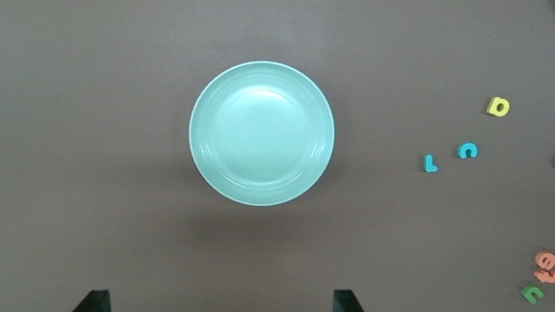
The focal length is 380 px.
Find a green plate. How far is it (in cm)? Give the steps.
Pixel: (261, 126)
Edges: (189, 133), (333, 133)
Apparent span = 333 - 189 = 144 px
Real span ≈ 19.7 cm
Distance = focal length * real span / apparent span = 380 * 19.7 / 144 = 52.0 cm
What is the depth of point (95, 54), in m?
0.522
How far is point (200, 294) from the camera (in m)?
0.577
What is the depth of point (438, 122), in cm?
53.2
